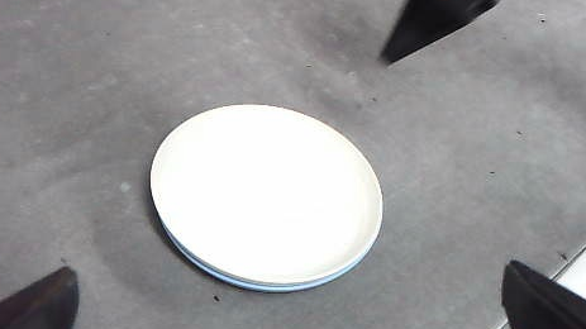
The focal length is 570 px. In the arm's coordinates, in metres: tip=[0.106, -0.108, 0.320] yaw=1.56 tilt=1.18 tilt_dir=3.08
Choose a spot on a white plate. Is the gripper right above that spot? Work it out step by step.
White plate: at (265, 195)
Spot straight below the gripper: below the image
Offset right in the image: about 0.005 m
Offset up in the image: about 0.276 m
Image right, in the arm's axes = (cos(yaw), sin(yaw)) = (cos(1.56), sin(1.56)) = (0.011, 1.000)
Image up, in the arm's axes = (-sin(yaw), cos(yaw)) = (-1.000, 0.011)
Move = offset right * image right + offset up * image up = 0.005 * (0.011, 1.000) + 0.276 * (-1.000, 0.011) = (-0.276, 0.008) m
New position = tip + move = (0.106, -0.108) + (-0.276, 0.008) = (-0.170, -0.100) m
Length of the move = sqrt((-0.276)^2 + 0.008^2) = 0.276 m
Lined up (within 0.02 m)? 0.276 >= 0.02, so no
